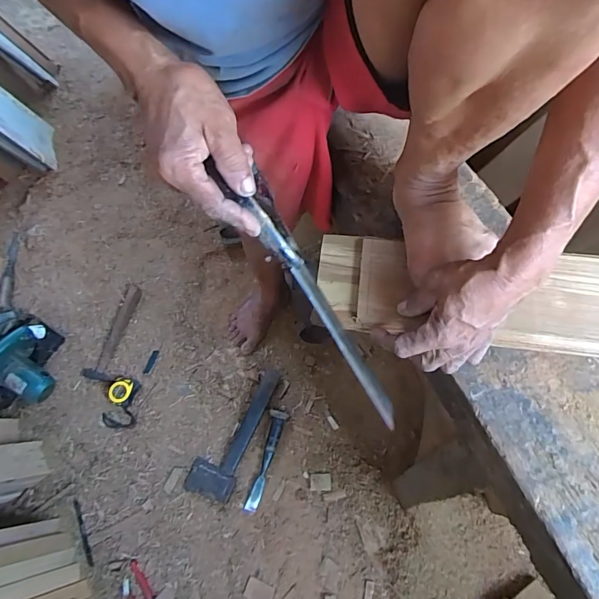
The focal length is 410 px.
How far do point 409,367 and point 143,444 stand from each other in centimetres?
68.4

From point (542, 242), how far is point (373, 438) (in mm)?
758

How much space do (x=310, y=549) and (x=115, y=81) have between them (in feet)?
6.123

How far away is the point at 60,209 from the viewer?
137.8cm

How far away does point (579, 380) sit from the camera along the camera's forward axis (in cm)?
44.6

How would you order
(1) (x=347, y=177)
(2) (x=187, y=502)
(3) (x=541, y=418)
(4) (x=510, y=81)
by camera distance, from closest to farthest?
(4) (x=510, y=81), (3) (x=541, y=418), (1) (x=347, y=177), (2) (x=187, y=502)

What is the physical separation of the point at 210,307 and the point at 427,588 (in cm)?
84.9

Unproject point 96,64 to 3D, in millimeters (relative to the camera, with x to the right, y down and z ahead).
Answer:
(-887, -1028, 1812)

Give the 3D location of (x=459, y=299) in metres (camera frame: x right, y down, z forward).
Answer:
(0.143, 0.000, 0.372)

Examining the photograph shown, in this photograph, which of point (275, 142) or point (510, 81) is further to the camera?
point (275, 142)

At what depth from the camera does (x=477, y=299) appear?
0.367m

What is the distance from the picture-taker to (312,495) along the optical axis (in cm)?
96.4

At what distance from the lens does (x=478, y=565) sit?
32.99 inches

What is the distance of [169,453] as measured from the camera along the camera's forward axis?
1.007 meters

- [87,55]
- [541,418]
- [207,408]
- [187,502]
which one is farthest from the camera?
[87,55]

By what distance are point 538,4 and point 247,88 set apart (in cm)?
30.2

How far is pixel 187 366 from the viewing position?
1.116 meters

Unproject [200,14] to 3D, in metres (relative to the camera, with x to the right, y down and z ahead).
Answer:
(-0.071, -0.203, 0.295)

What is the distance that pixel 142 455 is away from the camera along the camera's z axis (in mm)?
1006

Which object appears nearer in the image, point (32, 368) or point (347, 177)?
point (347, 177)

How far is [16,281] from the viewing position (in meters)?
1.252

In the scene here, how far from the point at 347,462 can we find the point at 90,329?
0.783m

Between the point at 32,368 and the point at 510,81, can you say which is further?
the point at 32,368
